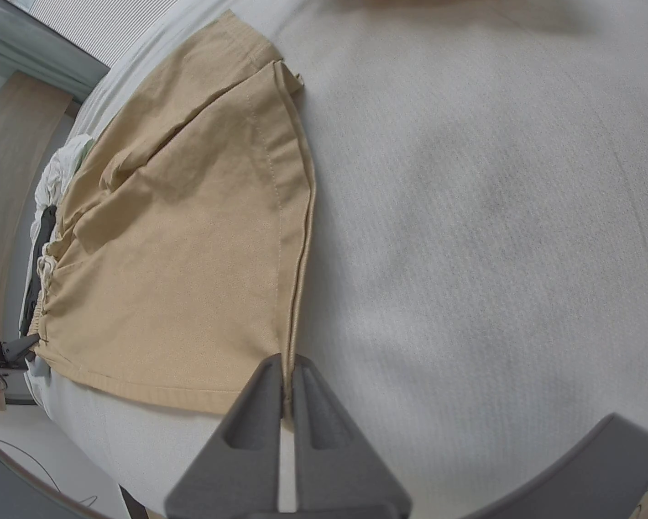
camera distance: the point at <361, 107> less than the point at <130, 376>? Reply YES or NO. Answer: YES
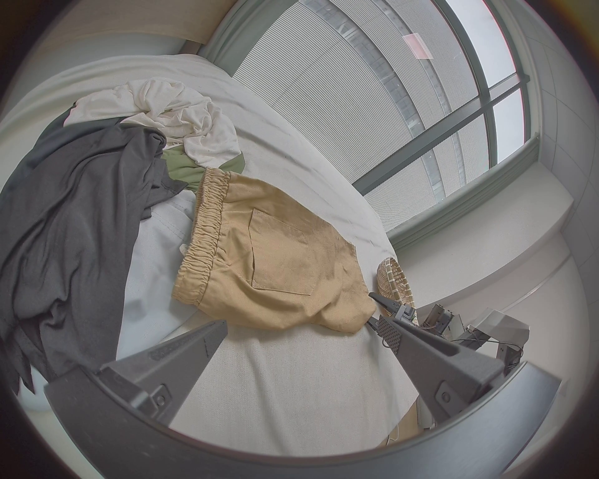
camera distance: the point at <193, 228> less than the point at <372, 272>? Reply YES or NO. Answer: YES
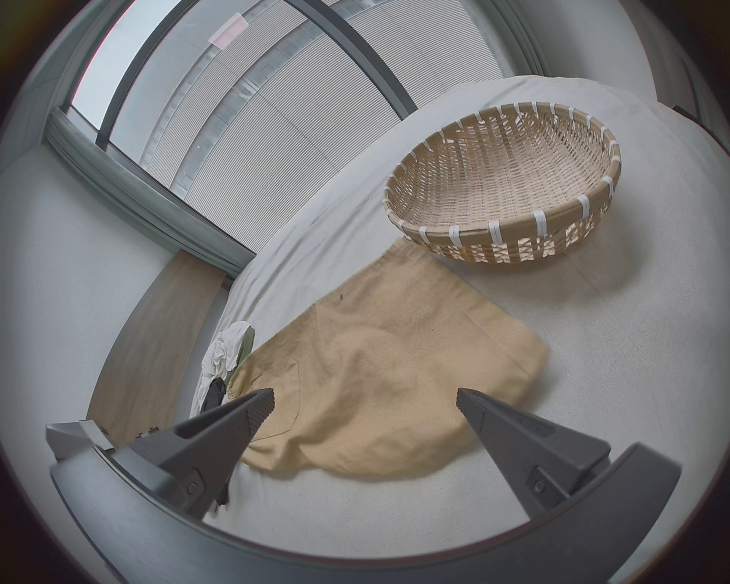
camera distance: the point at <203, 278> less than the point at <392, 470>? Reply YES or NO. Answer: NO
